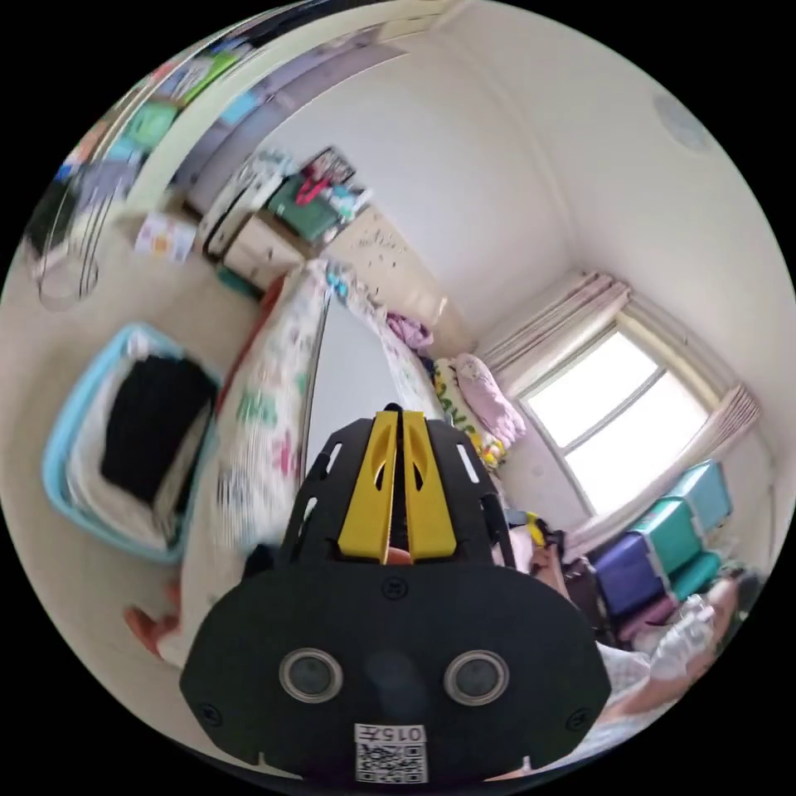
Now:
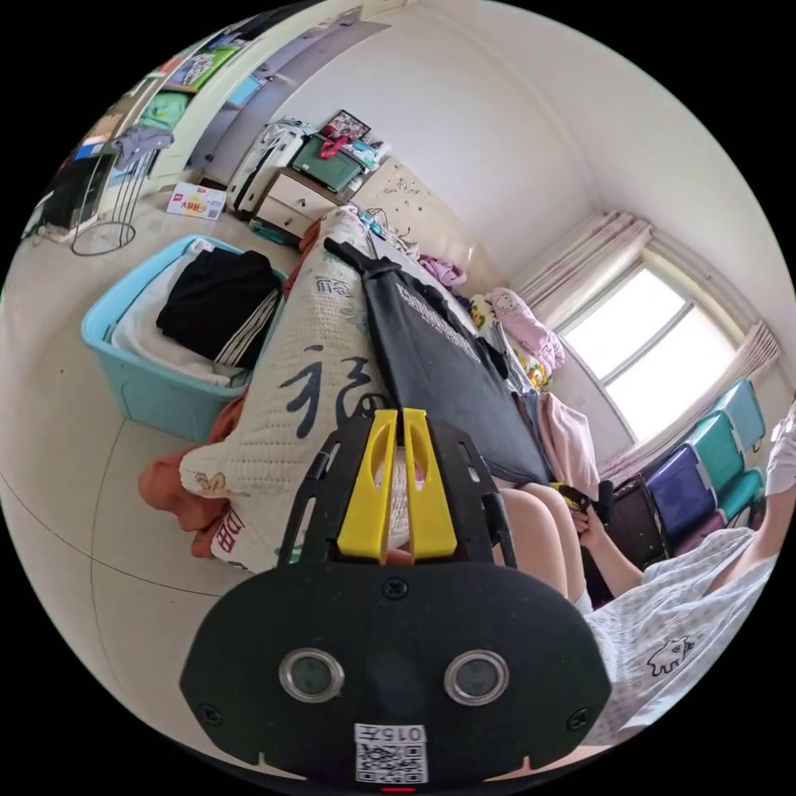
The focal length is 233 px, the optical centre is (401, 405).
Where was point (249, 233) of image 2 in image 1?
[215, 279]
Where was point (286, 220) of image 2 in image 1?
[252, 269]
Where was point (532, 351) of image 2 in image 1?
[489, 428]
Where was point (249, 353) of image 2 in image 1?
[182, 498]
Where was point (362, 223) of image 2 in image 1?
[327, 283]
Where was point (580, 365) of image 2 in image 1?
[540, 434]
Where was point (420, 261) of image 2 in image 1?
[388, 321]
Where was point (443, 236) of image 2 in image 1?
[413, 293]
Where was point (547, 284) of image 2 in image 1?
[515, 348]
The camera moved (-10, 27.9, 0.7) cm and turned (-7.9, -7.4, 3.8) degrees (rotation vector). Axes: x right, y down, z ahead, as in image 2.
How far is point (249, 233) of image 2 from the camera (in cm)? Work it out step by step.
Same point in image 1: (215, 279)
Lens distortion: too large to triangulate
Depth: about 111.2 cm
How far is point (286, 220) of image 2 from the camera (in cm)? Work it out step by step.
Same point in image 1: (252, 269)
Lens distortion: too large to triangulate
Depth: about 115.7 cm
